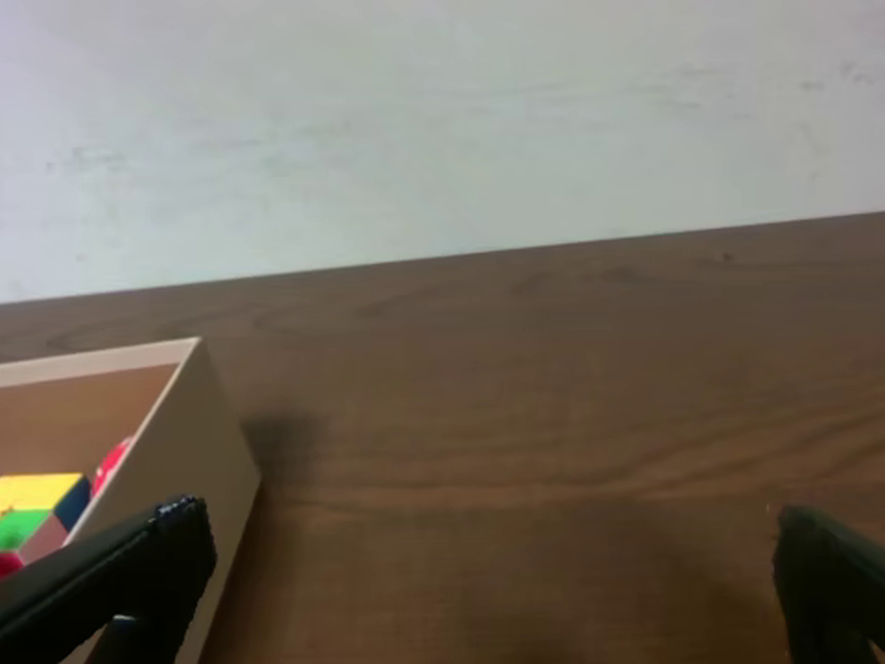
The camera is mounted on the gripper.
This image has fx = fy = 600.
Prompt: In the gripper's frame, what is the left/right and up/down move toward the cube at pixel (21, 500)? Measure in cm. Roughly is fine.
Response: 23cm left, then 13cm down

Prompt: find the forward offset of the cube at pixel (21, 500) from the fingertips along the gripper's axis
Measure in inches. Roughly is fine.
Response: 6in

